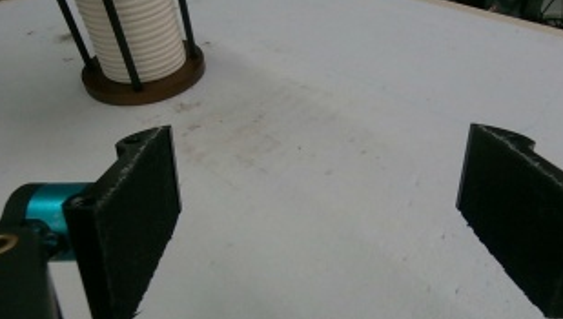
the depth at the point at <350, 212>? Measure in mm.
231 mm
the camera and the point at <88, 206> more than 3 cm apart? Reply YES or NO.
YES
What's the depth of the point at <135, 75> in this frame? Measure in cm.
31.8 cm
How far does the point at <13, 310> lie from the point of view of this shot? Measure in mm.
53 mm
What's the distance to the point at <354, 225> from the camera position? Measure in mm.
223 mm
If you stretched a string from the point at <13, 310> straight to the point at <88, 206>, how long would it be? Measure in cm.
2.2 cm
